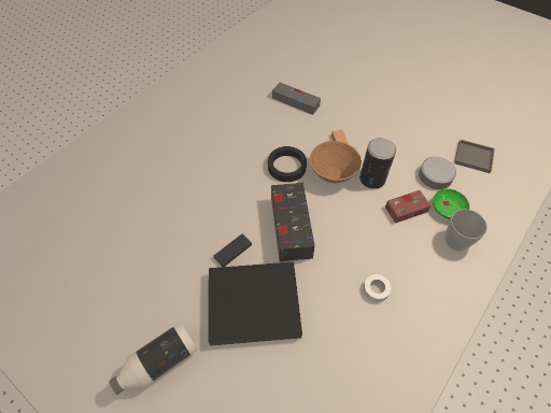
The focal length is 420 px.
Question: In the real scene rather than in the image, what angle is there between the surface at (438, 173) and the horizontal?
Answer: 1°

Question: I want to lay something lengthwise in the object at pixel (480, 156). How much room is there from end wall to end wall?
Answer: 8.4 centimetres

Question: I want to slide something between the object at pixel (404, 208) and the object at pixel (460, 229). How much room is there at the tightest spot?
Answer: 6.1 centimetres

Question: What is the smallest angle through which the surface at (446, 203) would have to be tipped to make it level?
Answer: 2°

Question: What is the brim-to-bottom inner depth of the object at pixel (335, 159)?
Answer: 5.7 centimetres

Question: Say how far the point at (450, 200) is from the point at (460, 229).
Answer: 8.4 centimetres

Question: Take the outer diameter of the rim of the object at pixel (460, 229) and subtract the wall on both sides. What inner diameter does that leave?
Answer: 7.2 centimetres

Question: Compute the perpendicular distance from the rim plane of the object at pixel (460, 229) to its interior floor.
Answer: 7.2 centimetres

